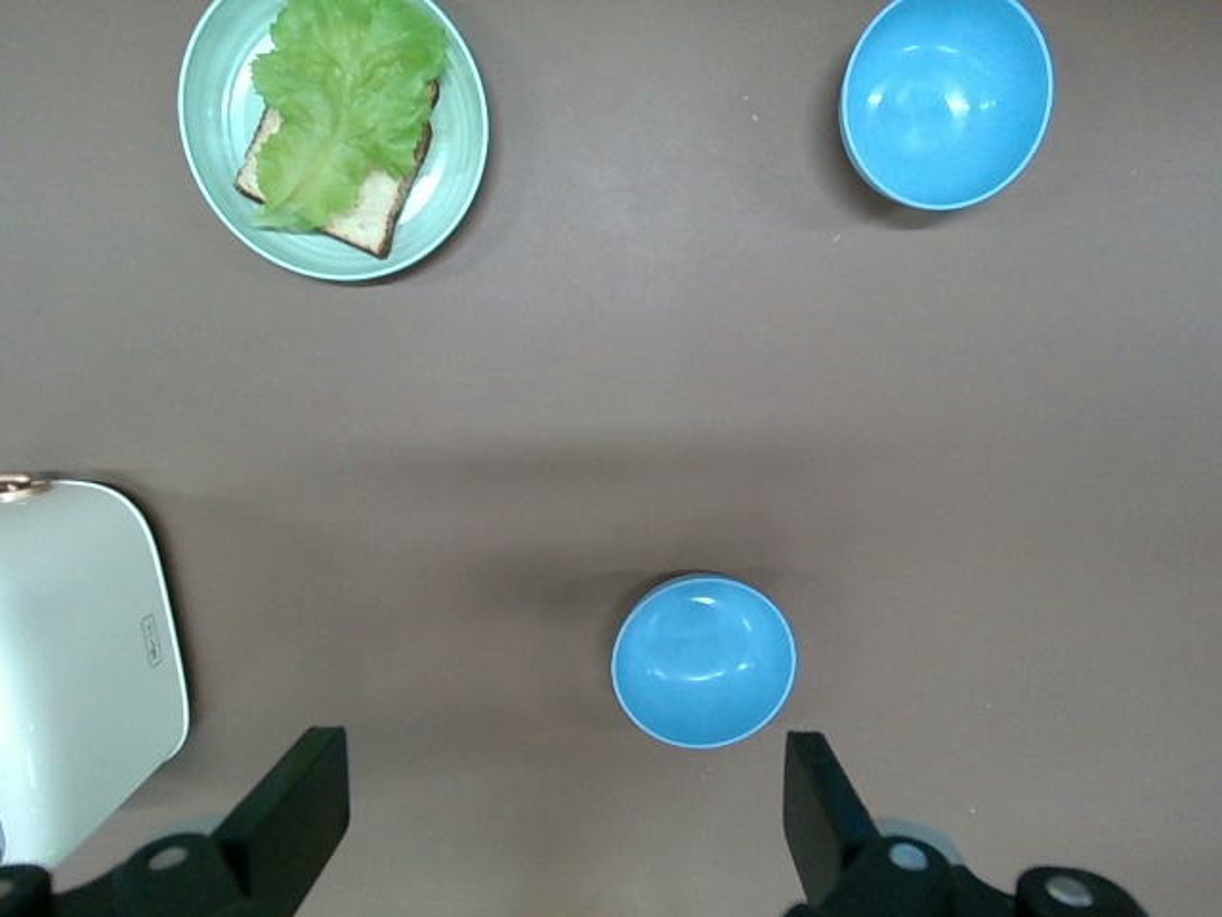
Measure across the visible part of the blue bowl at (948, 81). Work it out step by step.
Real span ~ 13.0 cm
Edge pixels: (841, 105), (1051, 105)
Span in the image = 1051 - 841 = 210 px
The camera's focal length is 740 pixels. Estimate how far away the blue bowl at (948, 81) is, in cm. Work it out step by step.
Distance = focal length * real span / span in the image = 740 * 13.0 / 210 = 45.8 cm
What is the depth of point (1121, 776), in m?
0.62
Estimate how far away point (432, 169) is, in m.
0.50
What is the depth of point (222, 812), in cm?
60.6
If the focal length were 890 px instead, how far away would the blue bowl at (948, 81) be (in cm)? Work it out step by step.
Distance = focal length * real span / span in the image = 890 * 13.0 / 210 = 55.1 cm
